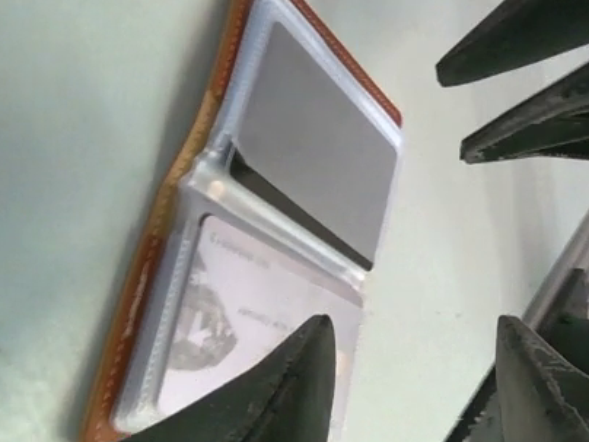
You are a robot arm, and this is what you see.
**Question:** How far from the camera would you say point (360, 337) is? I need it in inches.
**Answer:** Around 10.2 inches.

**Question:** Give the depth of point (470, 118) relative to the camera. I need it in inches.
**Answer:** Approximately 13.7 inches.

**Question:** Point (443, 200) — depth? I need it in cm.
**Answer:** Maybe 32.2 centimeters.

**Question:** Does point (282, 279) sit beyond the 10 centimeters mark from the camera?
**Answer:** Yes.

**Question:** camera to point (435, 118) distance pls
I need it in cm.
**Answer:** Somewhere near 31.3 centimeters.

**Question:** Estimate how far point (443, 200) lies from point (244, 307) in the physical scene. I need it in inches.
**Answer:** I get 6.5 inches.

